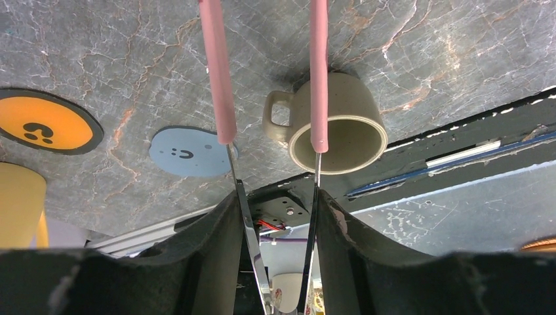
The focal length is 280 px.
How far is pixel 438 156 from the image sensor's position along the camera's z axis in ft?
0.972

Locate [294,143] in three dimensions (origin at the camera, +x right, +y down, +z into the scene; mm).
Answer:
(8, -10, 191)

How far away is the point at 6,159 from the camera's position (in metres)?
0.282

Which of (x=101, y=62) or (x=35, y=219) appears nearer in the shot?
(x=101, y=62)

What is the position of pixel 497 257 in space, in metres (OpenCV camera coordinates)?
(0.026, 0.012, 0.034)

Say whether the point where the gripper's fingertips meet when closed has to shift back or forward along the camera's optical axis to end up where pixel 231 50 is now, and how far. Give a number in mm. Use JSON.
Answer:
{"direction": "forward", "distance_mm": 40}

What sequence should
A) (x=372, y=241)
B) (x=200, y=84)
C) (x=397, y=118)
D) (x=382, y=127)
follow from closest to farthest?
1. (x=372, y=241)
2. (x=382, y=127)
3. (x=200, y=84)
4. (x=397, y=118)

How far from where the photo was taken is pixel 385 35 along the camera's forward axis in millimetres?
184

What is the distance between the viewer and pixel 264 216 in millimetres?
398

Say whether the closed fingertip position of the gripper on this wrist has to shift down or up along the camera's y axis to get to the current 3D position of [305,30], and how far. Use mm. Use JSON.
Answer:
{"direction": "up", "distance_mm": 100}

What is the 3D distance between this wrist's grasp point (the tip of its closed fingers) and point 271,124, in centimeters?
5.7

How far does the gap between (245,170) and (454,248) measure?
0.474 metres

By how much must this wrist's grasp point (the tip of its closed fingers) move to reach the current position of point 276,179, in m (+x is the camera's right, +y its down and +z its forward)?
(-0.005, 0.006, 0.181)

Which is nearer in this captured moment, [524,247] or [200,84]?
[200,84]

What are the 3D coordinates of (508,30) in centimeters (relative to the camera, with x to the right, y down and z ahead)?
(14.7, -8.3, 18.2)

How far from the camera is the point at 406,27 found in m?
0.179

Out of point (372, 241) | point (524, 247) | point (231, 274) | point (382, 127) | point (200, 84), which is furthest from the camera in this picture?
point (524, 247)

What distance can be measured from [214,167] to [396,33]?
0.684ft

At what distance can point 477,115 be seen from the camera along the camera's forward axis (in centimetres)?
25.3

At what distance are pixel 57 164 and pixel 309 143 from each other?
10.47 inches

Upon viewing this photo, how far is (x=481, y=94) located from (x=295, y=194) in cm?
21.9

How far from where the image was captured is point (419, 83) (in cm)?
21.7

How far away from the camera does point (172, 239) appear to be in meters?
0.083

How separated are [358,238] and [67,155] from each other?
12.02 inches

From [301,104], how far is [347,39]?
5.2 centimetres

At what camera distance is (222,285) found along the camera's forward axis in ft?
0.295

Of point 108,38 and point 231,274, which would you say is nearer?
point 231,274
